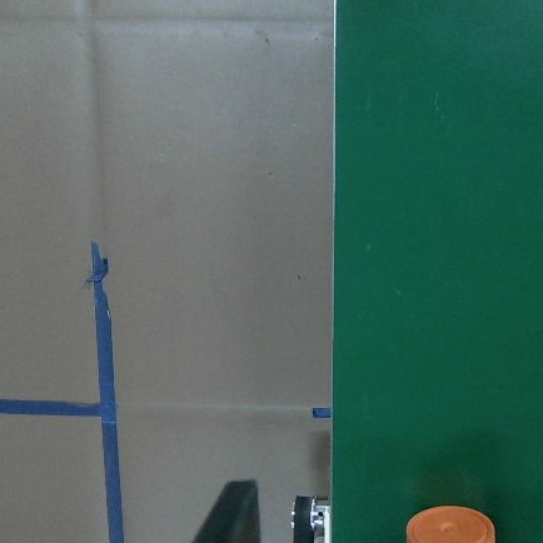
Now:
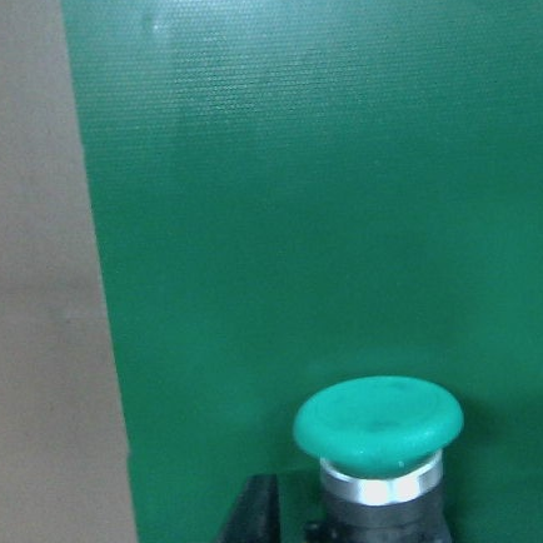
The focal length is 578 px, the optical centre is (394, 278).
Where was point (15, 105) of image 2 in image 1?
out of view
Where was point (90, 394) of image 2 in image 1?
[271, 92]
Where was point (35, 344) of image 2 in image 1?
[242, 56]
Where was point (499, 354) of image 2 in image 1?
[532, 23]
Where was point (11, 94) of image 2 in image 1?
out of view
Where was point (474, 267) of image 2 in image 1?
out of view
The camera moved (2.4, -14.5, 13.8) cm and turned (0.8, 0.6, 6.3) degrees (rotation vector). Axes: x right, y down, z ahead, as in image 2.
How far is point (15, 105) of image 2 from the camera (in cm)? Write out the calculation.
Same point in image 1: out of view, so can't triangulate
Depth ~ 20.5 cm
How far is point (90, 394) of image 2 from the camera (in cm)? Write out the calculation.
Same point in image 1: (271, 92)
Lens distortion: small
Corrected for the turn = (271, 92) rotated by (-0.8, -0.6, -6.3) degrees = (246, 115)
Parallax in y = 115 - 394 = -279 px
Pixels from centre = 115 - 278 = -163 px
Depth = (focal length * move down - pixels from centre * move ahead) / parallax = (578 * (-14.5) - (-163) * 13.8) / (-279) = (-8381 - (-2249.4)) / (-279) = -6131.6 / (-279) = 22.0 cm
